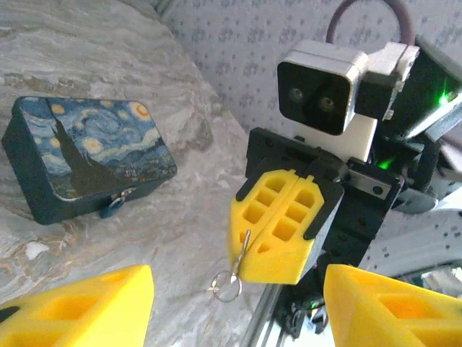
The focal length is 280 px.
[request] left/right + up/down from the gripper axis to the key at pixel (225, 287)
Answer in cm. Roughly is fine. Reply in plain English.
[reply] To line the gripper up with the key at pixel (225, 287) in its own frame, it should move 2 cm left and 30 cm down.
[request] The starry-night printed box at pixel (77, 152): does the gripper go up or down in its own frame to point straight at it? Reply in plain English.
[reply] In the tool frame, pointing straight at the starry-night printed box at pixel (77, 152) requires the gripper to move down.
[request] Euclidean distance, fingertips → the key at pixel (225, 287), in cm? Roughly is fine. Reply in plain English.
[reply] The gap between the jaw tips and the key at pixel (225, 287) is about 41 cm.
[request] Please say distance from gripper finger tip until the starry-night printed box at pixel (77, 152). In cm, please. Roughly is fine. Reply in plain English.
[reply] From the end effector fingertips to the starry-night printed box it is 29 cm.
